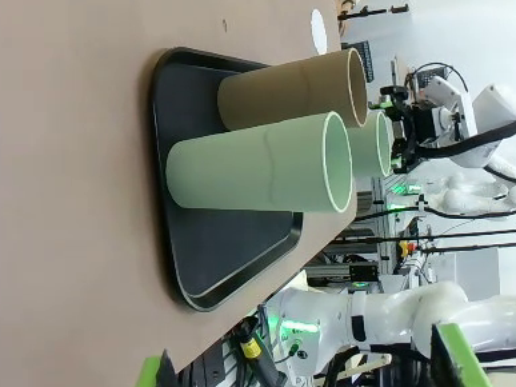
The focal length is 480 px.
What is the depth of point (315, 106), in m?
0.49
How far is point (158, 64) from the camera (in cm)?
42.2
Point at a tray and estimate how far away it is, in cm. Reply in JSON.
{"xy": [216, 248], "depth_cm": 50.8}
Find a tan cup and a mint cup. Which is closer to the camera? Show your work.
Tan cup: pixel (319, 84), depth ≈ 48.7 cm
Mint cup: pixel (290, 164), depth ≈ 38.5 cm
Comparison: 38.5 < 48.7
Closer to the camera: mint cup
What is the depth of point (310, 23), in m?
0.91
